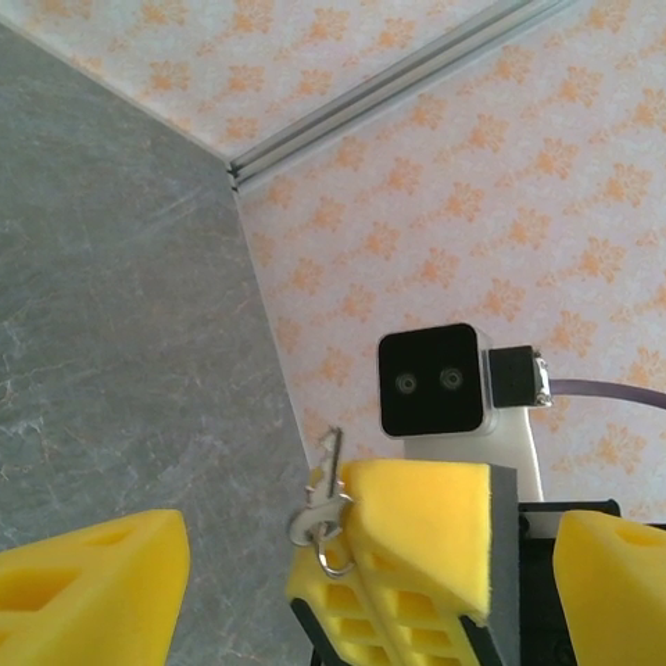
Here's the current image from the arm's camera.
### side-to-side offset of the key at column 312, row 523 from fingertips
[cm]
left by 1.2

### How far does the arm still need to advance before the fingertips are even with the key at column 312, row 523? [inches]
0.6

